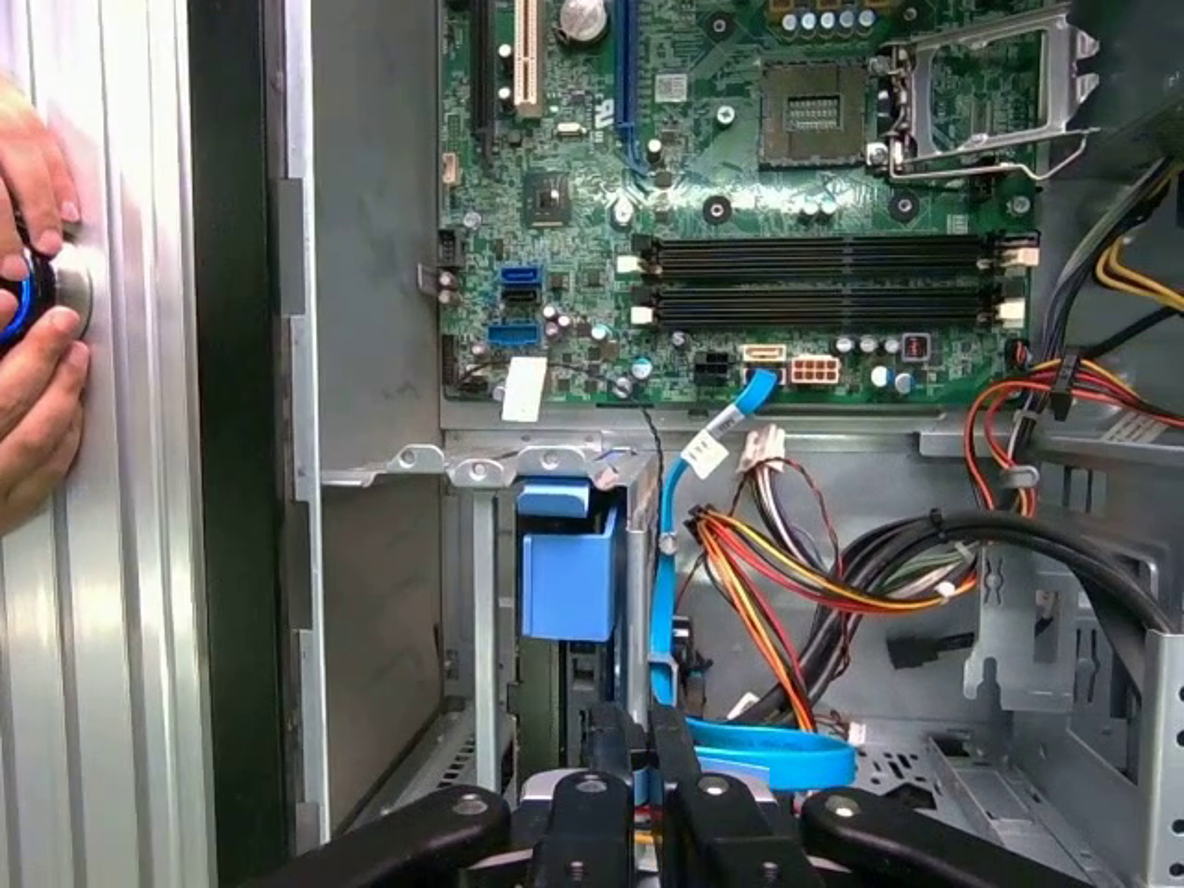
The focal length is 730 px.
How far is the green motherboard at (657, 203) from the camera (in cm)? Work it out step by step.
Actual size: about 24.3 cm
Edges: (443, 203), (1035, 203)
Size in pixels = 1035 - 443 = 592 px
Depth = focal length * actual size / size in pixels = 730 * 24.3 / 592 = 30.0 cm
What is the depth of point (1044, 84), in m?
0.275
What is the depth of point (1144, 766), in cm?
16.4
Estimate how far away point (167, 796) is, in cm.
38.2
